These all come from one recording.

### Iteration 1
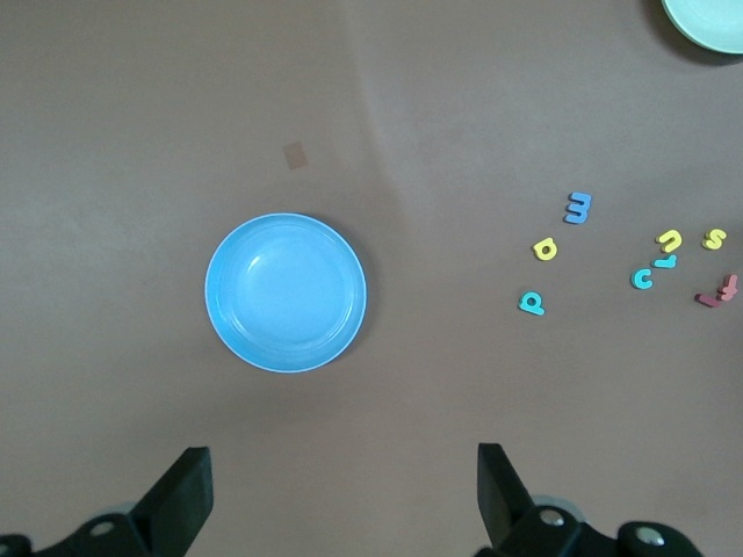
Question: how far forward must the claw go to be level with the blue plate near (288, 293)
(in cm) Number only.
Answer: 40.7

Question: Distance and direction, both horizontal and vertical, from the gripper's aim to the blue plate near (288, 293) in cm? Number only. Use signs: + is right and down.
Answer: -10.0, -1.5


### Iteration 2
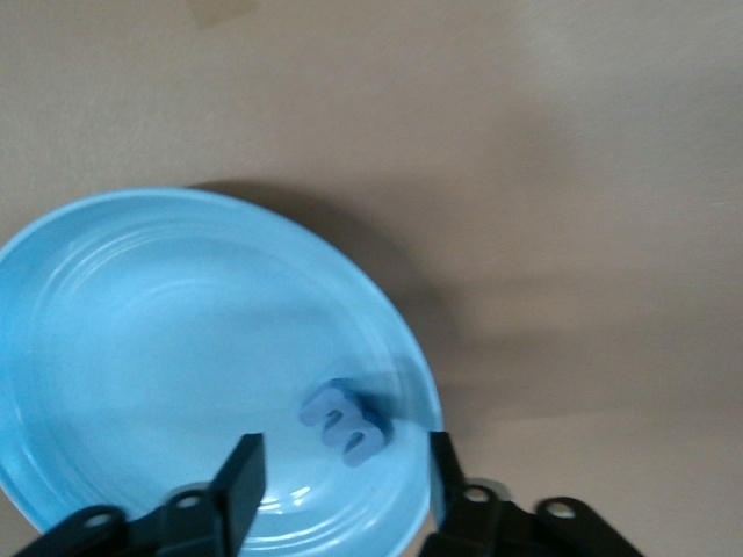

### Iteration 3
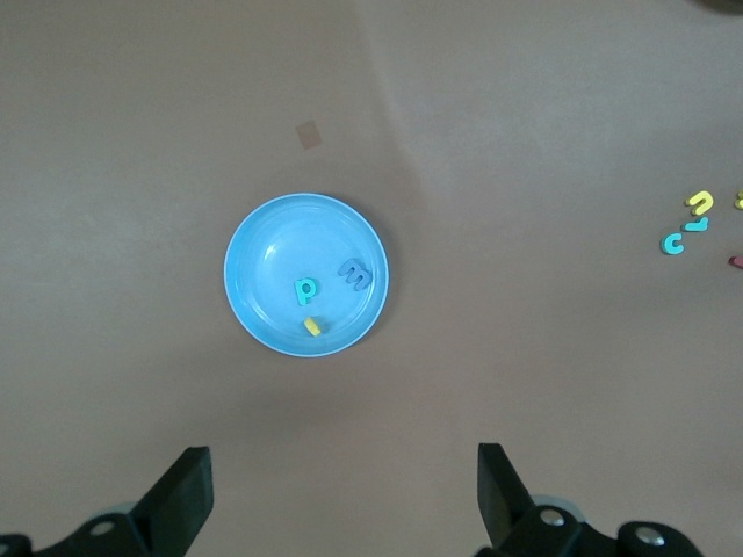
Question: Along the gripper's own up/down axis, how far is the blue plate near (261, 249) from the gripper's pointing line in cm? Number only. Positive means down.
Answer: -6.9

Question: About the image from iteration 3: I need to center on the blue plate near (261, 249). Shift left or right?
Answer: left

